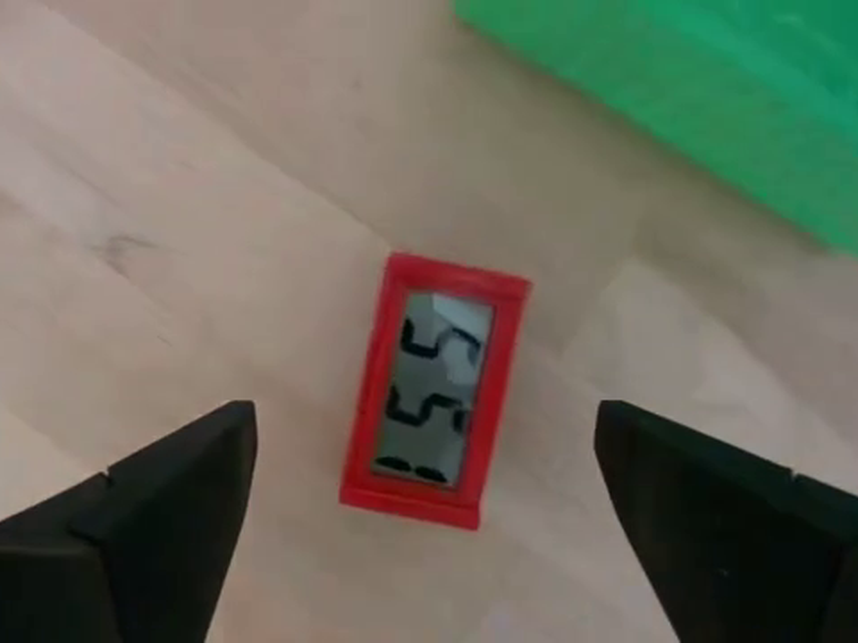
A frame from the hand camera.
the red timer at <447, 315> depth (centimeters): 14.2
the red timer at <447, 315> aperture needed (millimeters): 35
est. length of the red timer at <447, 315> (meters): 0.061
